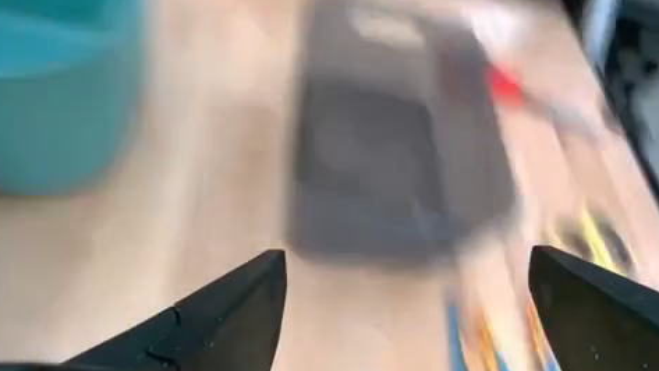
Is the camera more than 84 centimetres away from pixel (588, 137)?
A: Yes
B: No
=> B: No
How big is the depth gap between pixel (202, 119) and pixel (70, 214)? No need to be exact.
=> 6 centimetres
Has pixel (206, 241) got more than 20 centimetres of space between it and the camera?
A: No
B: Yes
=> B: Yes
